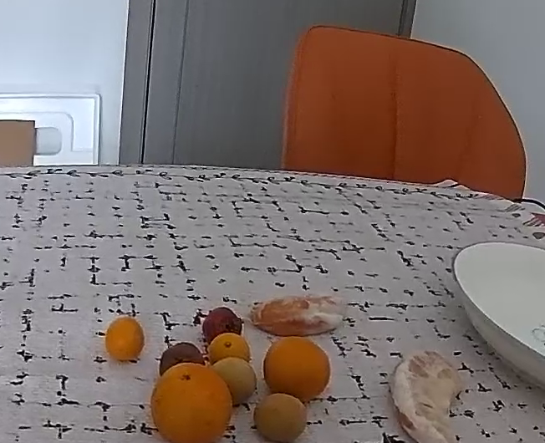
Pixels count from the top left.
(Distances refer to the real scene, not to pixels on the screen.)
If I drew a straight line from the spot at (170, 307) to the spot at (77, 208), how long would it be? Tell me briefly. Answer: About 6.9 inches.
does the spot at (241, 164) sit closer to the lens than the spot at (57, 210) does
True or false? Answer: False
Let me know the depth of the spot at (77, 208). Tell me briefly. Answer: It's about 20.1 inches away.
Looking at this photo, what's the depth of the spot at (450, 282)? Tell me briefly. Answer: Estimated at 19.5 inches.
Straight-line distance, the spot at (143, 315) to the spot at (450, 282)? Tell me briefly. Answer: Estimated: 10.1 inches.
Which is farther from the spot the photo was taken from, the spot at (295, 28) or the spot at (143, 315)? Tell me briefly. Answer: I'd go with the spot at (295, 28).
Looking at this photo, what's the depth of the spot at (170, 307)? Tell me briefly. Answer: Close to 15.1 inches.
